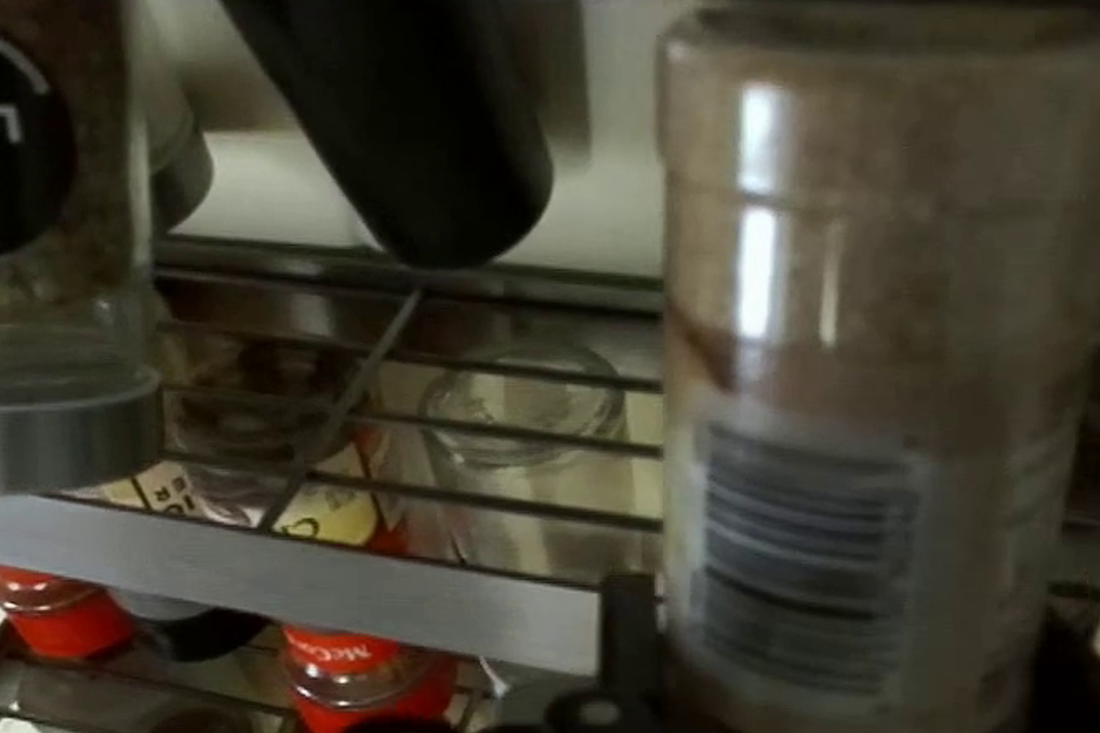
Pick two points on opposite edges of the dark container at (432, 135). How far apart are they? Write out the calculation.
True size ≈ 3.8 cm
Edges: (314, 150), (509, 23)
Apparent size = √((509 − 314)² + (150 − 23)²) = 233 px
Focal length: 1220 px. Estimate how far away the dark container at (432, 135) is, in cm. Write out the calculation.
Distance from the camera = focal length × true size ÷ apparent size = 1220 × 3.8 ÷ 233 = 19.9 cm
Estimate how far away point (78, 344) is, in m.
0.177
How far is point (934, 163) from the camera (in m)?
0.101
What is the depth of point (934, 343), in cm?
10.9
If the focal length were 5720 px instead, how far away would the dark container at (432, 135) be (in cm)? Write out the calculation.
Distance from the camera = focal length × true size ÷ apparent size = 5720 × 3.8 ÷ 233 = 93.3 cm
